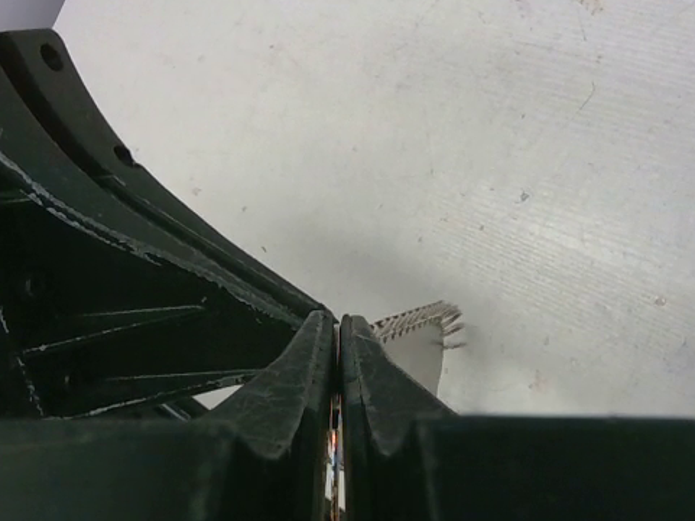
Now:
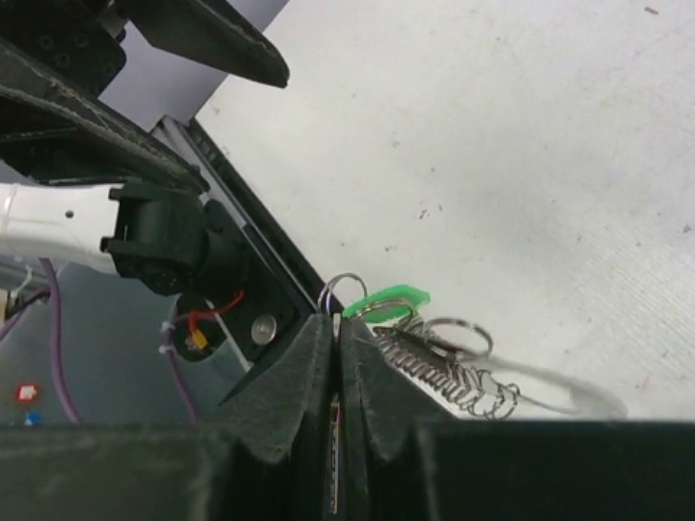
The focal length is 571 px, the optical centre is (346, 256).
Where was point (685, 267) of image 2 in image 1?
[536, 238]
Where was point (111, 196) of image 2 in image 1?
out of view
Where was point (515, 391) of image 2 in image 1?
hidden
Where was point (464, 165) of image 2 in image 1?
[276, 193]
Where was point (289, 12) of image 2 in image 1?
hidden
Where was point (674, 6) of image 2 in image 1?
out of view
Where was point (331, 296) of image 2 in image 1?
hidden
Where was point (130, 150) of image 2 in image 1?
moved
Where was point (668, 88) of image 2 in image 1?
[458, 53]
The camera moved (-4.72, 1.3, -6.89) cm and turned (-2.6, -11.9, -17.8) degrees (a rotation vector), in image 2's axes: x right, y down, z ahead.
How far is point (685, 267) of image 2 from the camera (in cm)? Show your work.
In image 1: (536, 238)
Lens distortion: small
Corrected for the turn = (536, 238) rotated by (2.6, 11.9, 17.8) degrees = (678, 294)
Parallax in y = 294 − 267 = 27 px
Pixels from centre = 294 − 256 = 38 px
Depth = (focal length × move down − pixels from centre × move ahead) ÷ parallax = (571 × 1.3 − 38 × (-6.89)) ÷ 27 = (742.3 − (-261.82)) ÷ 27 = 1004.12 ÷ 27 = 37.2 cm
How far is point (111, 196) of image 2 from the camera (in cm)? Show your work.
In image 1: out of view, so can't triangulate
Depth ≈ 46.9 cm
